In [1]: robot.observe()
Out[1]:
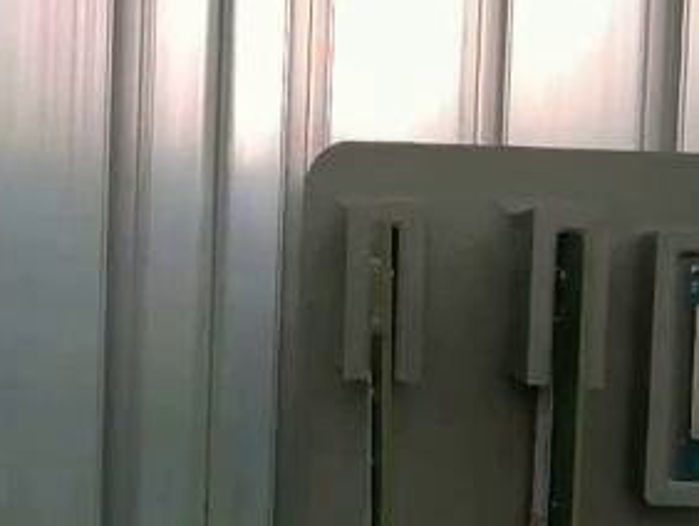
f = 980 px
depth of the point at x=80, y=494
0.220 meters
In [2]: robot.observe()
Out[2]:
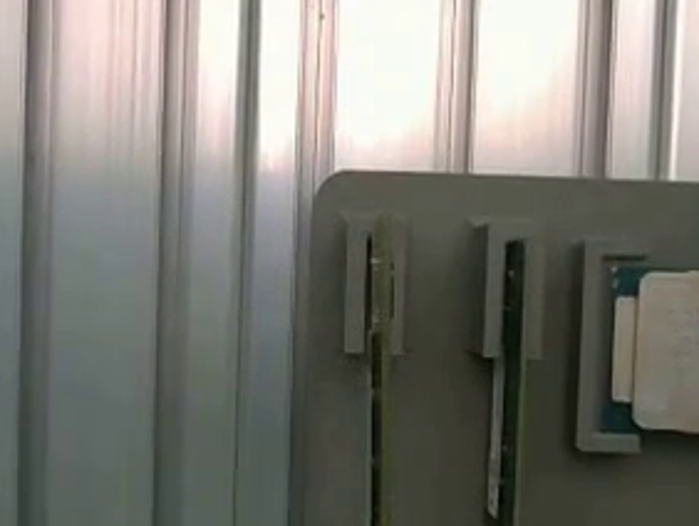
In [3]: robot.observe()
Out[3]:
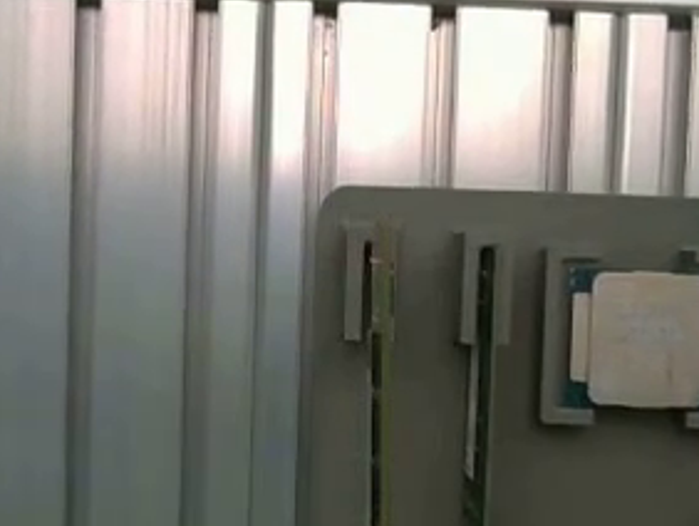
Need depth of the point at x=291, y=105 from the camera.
0.334 meters
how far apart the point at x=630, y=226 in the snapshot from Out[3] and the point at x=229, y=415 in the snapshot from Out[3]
0.149 meters
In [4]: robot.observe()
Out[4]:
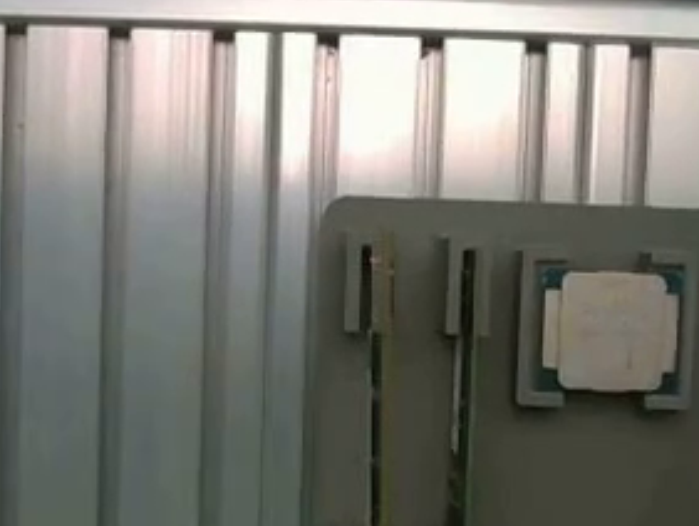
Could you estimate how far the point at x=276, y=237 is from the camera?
0.378 meters
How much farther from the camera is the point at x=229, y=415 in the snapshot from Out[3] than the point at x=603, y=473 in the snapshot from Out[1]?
0.118 meters
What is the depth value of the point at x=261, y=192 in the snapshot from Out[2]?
0.284 meters
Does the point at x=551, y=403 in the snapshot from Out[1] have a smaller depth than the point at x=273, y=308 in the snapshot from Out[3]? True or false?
True
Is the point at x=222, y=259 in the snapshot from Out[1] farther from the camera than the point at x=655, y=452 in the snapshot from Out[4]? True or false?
False
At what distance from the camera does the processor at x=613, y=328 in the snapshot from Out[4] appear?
0.357 meters
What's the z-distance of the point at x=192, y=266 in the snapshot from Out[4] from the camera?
0.377 meters
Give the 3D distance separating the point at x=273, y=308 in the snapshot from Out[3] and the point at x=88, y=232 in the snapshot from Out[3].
0.069 meters
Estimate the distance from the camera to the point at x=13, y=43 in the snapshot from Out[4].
0.382 meters
